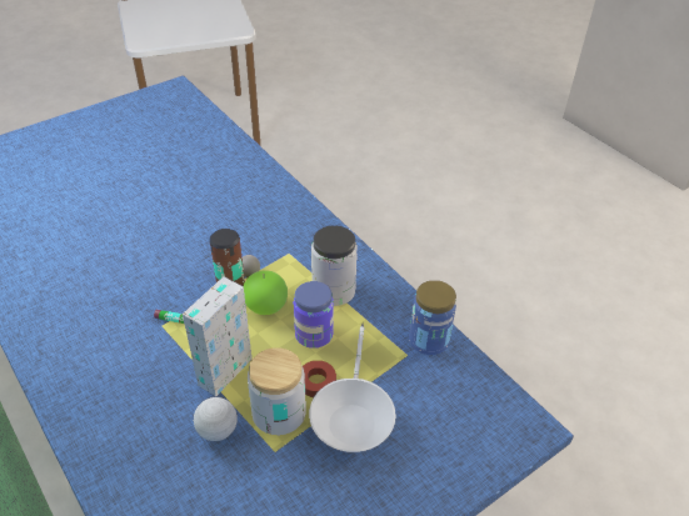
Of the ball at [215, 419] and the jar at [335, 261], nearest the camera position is the ball.
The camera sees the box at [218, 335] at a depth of 108.8cm.
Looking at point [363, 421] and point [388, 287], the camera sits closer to point [363, 421].
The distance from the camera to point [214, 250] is 123.8cm.
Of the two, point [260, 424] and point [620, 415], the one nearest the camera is point [260, 424].
